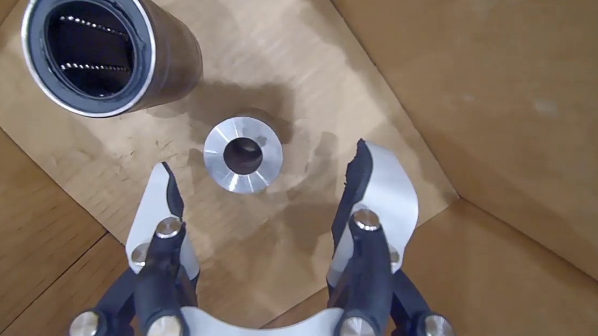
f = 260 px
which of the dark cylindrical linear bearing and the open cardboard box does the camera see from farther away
The open cardboard box.

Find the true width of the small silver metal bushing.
3.7 cm.

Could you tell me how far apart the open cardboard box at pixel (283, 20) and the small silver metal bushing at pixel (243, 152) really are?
8.3 cm.

